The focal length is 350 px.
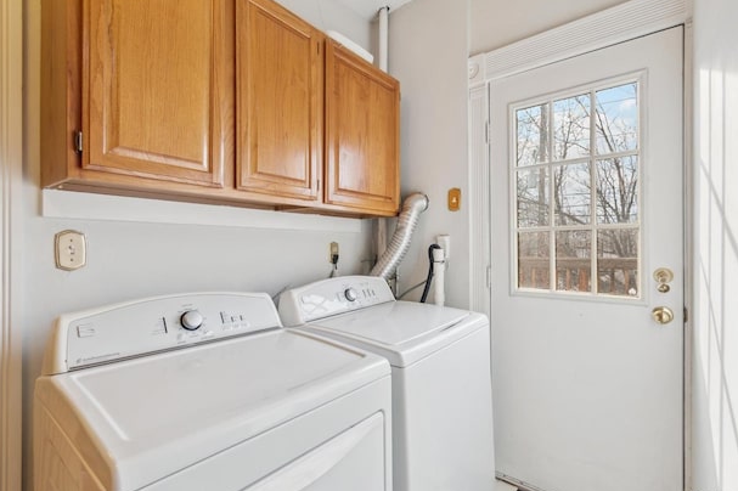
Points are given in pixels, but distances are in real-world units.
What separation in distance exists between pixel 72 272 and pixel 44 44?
709mm

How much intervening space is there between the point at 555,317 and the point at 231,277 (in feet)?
5.01

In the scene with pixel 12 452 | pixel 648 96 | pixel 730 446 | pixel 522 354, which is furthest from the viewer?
pixel 522 354

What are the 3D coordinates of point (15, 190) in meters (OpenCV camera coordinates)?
(-1.06, -0.17, 1.07)

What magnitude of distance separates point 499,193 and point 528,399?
1058mm

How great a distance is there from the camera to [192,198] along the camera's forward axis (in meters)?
1.39

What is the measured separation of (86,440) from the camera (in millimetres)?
624

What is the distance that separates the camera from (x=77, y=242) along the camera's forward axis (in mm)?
1173

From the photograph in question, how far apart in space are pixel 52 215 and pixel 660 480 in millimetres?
2477

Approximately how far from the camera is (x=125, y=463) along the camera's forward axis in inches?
21.7

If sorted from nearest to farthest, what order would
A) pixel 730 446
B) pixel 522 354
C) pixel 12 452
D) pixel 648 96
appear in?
pixel 730 446, pixel 12 452, pixel 648 96, pixel 522 354

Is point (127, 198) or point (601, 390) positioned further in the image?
point (601, 390)

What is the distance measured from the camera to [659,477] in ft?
4.73

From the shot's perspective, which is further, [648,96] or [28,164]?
[648,96]

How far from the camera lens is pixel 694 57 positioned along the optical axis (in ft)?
4.32

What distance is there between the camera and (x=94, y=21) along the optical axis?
3.07ft

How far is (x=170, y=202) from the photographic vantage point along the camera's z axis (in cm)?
138

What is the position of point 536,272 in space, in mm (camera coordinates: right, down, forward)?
(841, 138, 1755)

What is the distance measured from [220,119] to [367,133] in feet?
2.54

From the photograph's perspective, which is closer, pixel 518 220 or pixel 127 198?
pixel 127 198

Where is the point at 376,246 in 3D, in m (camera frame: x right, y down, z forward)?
(0.05, 0.01, 2.26)

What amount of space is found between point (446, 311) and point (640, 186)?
98 centimetres

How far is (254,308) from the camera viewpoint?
4.40 feet
